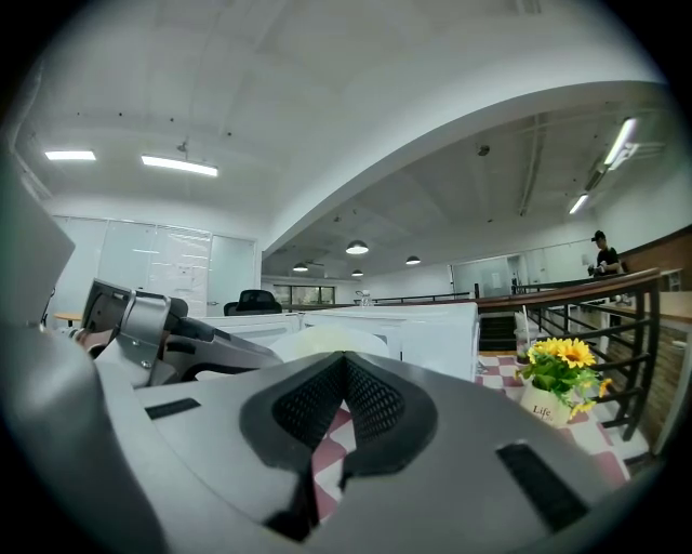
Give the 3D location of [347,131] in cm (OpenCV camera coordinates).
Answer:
(0.9, -170.4, 155.4)

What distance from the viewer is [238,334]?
0.349 metres

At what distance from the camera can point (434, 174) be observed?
2767 millimetres

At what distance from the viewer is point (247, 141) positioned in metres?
2.043

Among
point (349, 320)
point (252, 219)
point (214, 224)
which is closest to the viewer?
point (349, 320)

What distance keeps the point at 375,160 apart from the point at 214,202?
336.1 cm

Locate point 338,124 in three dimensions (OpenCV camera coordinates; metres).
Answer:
(-0.103, -1.987, 1.693)

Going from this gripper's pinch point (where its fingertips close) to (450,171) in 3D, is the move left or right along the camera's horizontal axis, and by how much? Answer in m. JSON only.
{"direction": "right", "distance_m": 2.067}

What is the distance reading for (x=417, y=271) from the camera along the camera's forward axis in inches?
229.12

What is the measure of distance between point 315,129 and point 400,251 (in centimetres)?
504.7

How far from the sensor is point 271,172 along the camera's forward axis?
2.792m

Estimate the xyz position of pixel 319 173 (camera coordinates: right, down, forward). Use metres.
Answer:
(-0.356, -1.338, 1.914)

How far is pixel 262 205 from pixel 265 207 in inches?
3.50

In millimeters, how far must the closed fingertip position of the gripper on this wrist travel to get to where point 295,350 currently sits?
94

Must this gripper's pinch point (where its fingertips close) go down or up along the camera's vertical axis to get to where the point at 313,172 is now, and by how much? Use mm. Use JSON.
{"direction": "up", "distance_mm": 1516}

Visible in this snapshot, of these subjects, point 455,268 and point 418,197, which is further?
point 455,268

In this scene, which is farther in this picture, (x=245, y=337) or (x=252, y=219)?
(x=252, y=219)

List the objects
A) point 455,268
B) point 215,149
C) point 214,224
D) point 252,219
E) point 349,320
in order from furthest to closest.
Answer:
1. point 455,268
2. point 252,219
3. point 214,224
4. point 215,149
5. point 349,320

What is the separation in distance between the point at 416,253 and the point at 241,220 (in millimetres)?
5547

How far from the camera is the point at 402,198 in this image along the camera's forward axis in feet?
11.860

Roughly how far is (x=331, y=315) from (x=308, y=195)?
6.968 ft

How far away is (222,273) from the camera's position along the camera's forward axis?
2761 millimetres

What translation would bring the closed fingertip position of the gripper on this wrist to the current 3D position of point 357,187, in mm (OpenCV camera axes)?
(113, -946, 1423)

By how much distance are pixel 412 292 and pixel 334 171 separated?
5.311m

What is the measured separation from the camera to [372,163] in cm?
123.9

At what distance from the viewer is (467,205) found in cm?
359.7

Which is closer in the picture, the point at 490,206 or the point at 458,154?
the point at 458,154
